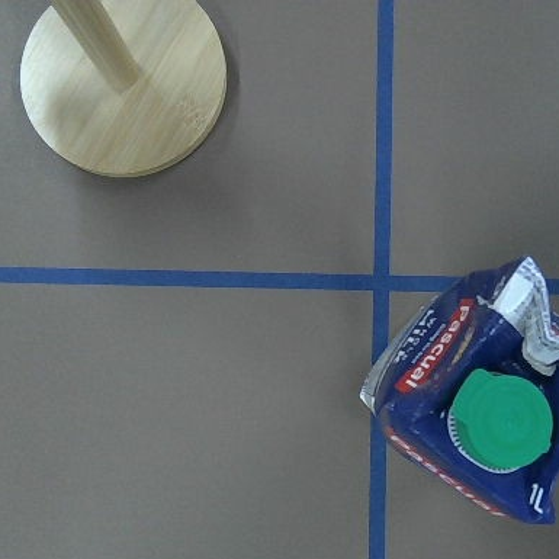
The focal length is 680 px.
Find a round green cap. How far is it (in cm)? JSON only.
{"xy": [503, 414], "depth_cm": 21.9}
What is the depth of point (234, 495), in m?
0.411
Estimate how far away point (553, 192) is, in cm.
42.0
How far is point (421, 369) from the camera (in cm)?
27.0
